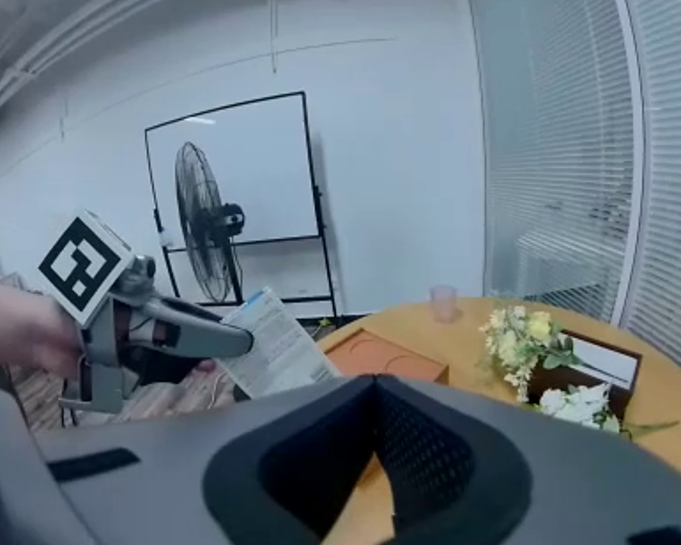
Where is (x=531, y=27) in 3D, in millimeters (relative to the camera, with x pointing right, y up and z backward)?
(783, 1046, -683)

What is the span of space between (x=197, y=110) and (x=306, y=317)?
194.1 cm

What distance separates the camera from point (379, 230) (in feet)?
6.533

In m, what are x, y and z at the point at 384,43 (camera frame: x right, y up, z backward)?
(0.269, 1.652, -1.517)

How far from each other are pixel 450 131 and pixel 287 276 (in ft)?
5.479

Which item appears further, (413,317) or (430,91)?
(430,91)

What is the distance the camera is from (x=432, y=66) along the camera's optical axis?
1520 millimetres

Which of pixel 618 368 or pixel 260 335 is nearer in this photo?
pixel 260 335

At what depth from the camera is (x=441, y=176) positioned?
177.9cm

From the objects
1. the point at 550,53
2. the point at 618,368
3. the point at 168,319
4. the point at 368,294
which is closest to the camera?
the point at 168,319

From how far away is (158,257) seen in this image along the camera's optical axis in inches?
90.51

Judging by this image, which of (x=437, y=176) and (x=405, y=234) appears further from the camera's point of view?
(x=405, y=234)

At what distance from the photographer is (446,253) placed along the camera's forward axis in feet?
6.459

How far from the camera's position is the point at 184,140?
1.634 m

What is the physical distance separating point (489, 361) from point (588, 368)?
0.237 metres

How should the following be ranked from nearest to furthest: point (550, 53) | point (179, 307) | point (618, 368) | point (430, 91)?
point (179, 307) < point (618, 368) < point (550, 53) < point (430, 91)

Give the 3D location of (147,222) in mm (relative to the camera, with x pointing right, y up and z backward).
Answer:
(-1758, 416, -2187)

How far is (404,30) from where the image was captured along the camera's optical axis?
146.1 cm

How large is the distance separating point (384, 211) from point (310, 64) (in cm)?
124.0

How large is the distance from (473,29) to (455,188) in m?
1.128

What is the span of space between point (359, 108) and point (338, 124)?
193 millimetres

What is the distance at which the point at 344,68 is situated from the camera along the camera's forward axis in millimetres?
1622

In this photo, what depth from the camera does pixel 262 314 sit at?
27.6 centimetres
